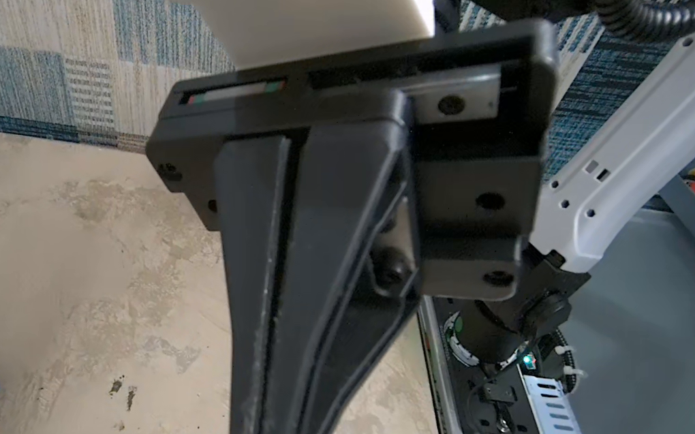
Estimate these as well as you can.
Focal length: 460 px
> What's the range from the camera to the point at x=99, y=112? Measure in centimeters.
The point at x=99, y=112 lies at roughly 67 cm from the camera.
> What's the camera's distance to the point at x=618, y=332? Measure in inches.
The distance between the lens and the point at x=618, y=332 is 24 in.
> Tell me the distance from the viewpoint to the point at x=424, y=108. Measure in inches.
In this image, the depth of the point at x=424, y=108 is roughly 5 in.
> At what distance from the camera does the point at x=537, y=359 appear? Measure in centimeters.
Along the camera's viewing axis, the point at x=537, y=359 is 55 cm out.
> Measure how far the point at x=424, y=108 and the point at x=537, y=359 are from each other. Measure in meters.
The vector from the point at x=424, y=108 to the point at x=537, y=359 has a length of 0.49 m.
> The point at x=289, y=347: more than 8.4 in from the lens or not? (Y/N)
N
